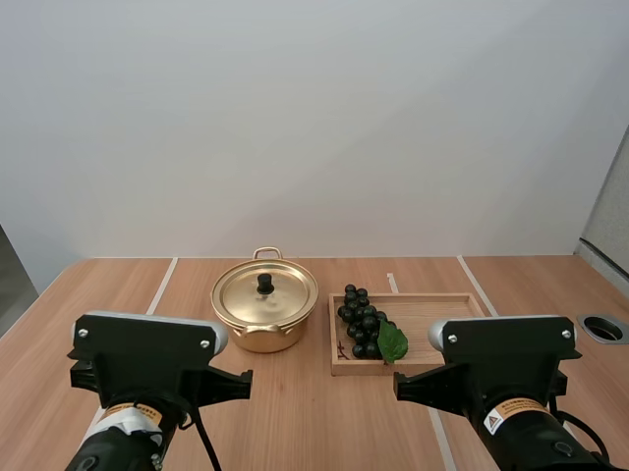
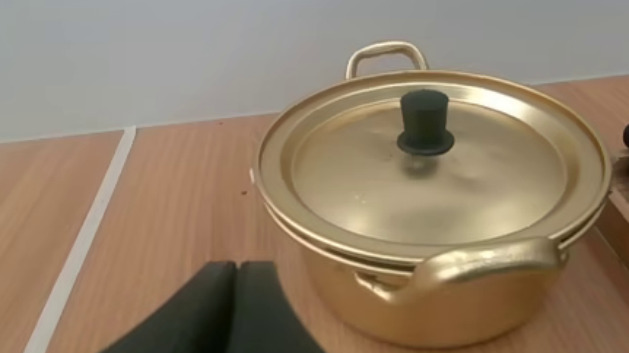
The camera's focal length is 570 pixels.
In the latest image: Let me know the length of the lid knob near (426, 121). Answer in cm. 3.2 centimeters
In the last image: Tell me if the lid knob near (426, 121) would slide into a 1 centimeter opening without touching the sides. No
